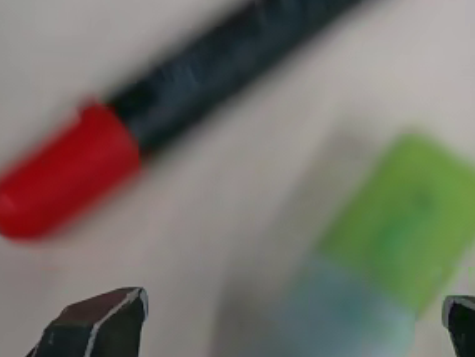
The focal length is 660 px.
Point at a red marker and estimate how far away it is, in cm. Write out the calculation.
Position in the image: (119, 130)
Edges: (188, 43), (229, 98)
Span in pixels = √((229 − 188)² + (98 − 43)²) = 69 px
Physical span ≈ 1.6 cm
Depth = focal length × physical span / span in pixels = 660 × 1.6 / 69 = 15.3 cm
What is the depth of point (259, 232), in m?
0.15
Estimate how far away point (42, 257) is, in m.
0.15
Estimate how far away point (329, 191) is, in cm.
15.2
